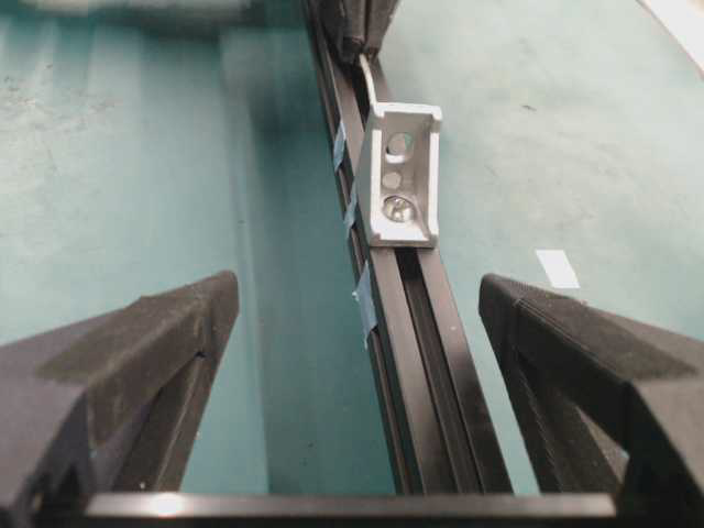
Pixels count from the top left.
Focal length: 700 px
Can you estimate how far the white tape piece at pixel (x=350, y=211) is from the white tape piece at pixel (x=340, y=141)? 2.9 cm
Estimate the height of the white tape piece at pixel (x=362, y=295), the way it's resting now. 2.9 cm
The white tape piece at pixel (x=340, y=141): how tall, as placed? 3.4 cm
